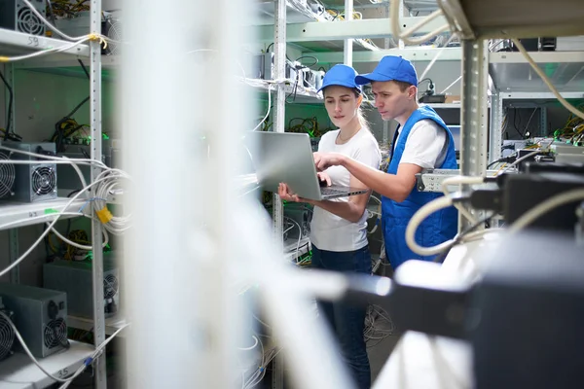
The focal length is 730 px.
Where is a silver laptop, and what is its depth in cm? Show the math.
Location: (290, 165)
Edges: (245, 137), (359, 194)
Span in the image = sqrt((359 - 245)**2 + (194 - 137)**2) = 127 px
Physical span ~ 49.1 cm
Depth = focal length * physical span / span in the image = 730 * 49.1 / 127 = 282.2 cm
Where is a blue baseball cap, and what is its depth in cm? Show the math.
Location: (390, 71)
Edges: (355, 77), (415, 69)
Span in the image = sqrt((415 - 355)**2 + (77 - 69)**2) = 61 px
Physical span ~ 24.8 cm
Depth = focal length * physical span / span in the image = 730 * 24.8 / 61 = 296.8 cm
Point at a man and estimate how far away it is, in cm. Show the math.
Location: (406, 160)
Edges: (392, 55), (416, 258)
Span in the image = sqrt((416 - 392)**2 + (258 - 55)**2) = 204 px
Physical span ~ 82.5 cm
Depth = focal length * physical span / span in the image = 730 * 82.5 / 204 = 295.2 cm
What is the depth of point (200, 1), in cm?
140.6
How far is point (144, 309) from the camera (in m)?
1.478
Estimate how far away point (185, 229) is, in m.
1.451
